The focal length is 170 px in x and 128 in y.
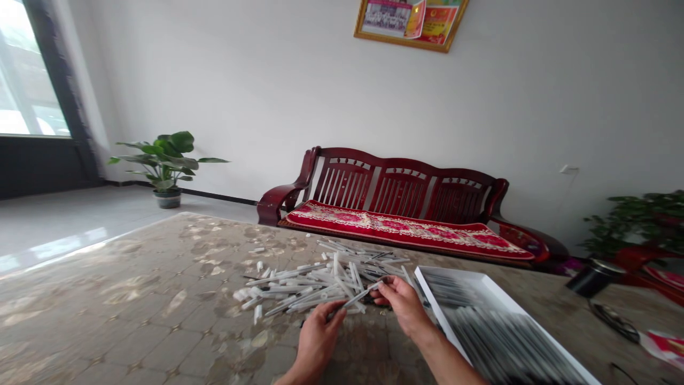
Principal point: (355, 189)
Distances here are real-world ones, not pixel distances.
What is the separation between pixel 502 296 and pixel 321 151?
58.03 inches

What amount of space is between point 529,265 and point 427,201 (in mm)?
794

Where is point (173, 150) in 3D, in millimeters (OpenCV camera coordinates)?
(-1507, -432, 1392)

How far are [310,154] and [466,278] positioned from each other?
132.9 centimetres

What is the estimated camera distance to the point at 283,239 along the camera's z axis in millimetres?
622

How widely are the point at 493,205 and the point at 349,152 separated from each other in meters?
1.385

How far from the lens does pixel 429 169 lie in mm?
1465

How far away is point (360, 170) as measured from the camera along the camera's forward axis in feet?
4.737

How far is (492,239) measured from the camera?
1.272m

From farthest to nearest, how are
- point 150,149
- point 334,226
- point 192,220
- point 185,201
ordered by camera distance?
1. point 185,201
2. point 150,149
3. point 334,226
4. point 192,220

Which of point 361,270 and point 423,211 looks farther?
point 423,211

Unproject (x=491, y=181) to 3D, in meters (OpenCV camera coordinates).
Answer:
(1.198, -0.101, 1.473)

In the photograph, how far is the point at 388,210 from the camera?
1483 millimetres

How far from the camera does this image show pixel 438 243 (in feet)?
3.390

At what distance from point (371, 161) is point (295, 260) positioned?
1.145 meters

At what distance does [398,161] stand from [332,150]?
0.579 meters

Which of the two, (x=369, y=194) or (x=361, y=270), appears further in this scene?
(x=369, y=194)

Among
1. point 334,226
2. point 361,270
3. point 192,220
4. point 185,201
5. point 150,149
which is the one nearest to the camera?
point 361,270

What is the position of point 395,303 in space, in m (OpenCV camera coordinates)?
(0.078, 0.288, 0.321)

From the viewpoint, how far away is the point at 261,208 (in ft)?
3.071

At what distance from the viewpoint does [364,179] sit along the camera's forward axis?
145.5 cm

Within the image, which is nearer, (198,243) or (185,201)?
(198,243)

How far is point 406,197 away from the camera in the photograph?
4.855 feet
